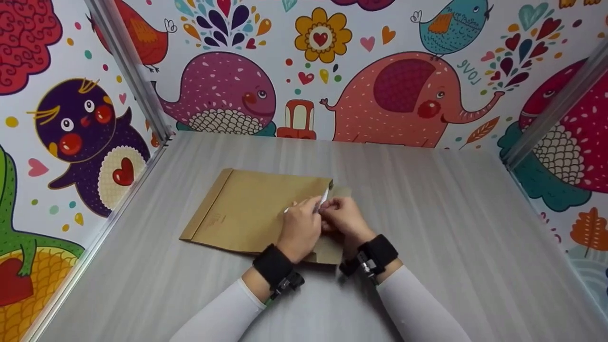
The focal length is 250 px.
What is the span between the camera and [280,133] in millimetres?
855

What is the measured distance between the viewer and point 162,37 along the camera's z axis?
0.653m

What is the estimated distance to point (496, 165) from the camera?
808 millimetres

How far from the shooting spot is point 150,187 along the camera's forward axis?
70.3 cm

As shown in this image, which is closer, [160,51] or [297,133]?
[160,51]

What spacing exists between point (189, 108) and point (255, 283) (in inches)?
24.31

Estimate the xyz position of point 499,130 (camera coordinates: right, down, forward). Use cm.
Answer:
(61.7, -11.3, 78.5)

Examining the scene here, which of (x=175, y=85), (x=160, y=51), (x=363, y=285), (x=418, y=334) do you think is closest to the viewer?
(x=418, y=334)

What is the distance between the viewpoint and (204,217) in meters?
0.631

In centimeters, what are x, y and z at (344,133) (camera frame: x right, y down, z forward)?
(13.6, -11.2, 83.1)

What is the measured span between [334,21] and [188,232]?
62.2 centimetres

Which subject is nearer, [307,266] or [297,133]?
[307,266]

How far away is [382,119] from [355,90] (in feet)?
0.459

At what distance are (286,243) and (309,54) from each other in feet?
1.584

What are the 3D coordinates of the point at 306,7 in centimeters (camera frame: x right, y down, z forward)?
(0.5, -37.5, 58.4)

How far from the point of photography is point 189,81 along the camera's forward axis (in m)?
0.737

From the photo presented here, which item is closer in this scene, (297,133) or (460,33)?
(460,33)

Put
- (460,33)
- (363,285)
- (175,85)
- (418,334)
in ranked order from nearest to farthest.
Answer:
(418,334) → (363,285) → (460,33) → (175,85)

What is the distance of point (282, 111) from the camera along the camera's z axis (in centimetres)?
79.2

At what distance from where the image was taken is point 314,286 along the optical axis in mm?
533

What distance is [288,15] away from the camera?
598mm

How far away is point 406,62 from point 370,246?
487mm

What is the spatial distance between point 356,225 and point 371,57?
0.437 m
